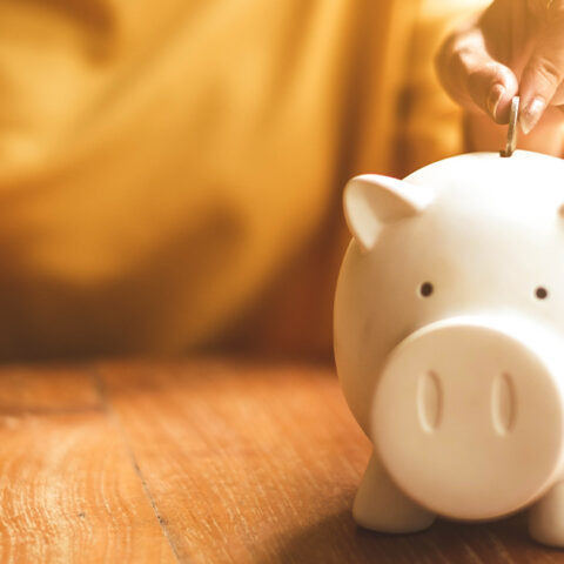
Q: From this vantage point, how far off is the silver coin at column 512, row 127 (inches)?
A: 18.6 inches
